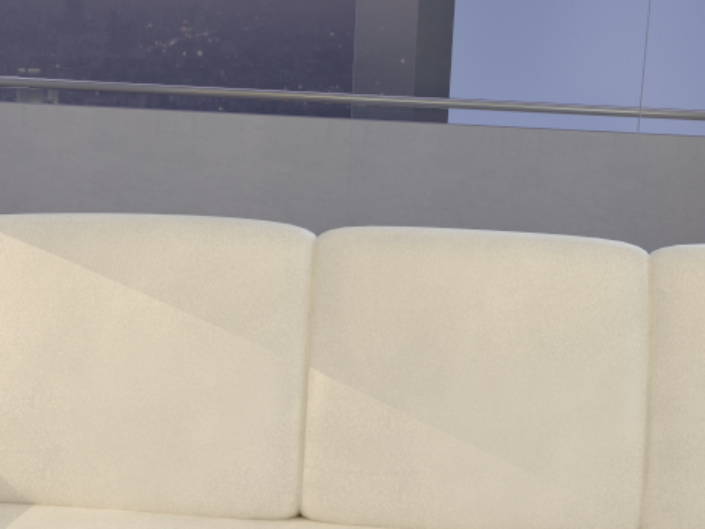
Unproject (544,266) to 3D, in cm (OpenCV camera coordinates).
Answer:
(32, 0, 227)

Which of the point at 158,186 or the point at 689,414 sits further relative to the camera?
the point at 158,186

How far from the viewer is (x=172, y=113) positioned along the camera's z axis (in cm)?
589

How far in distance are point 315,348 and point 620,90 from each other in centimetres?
269

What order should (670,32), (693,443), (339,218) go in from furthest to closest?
(339,218), (670,32), (693,443)

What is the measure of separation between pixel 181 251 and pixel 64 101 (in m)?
7.83

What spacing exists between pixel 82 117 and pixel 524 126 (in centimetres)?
215

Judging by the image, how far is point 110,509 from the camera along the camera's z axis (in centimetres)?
225

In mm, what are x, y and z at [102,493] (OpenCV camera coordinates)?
(-420, 385, 2249)

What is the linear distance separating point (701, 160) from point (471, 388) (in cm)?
273

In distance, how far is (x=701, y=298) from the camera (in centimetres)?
226

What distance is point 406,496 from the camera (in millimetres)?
2223

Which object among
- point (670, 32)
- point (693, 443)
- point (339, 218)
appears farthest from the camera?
point (339, 218)

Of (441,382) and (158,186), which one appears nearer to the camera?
(441,382)

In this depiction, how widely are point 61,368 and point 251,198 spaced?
12.1 ft

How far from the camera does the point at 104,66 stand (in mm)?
9974

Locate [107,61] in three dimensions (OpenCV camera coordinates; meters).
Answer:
(-1.80, -1.48, 9.98)

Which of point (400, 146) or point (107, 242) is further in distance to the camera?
point (400, 146)

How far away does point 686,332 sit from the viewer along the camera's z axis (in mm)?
2247

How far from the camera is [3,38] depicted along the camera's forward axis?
9.49 meters

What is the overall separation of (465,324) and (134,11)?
824 cm

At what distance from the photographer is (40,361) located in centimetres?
227

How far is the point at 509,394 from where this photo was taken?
222 centimetres
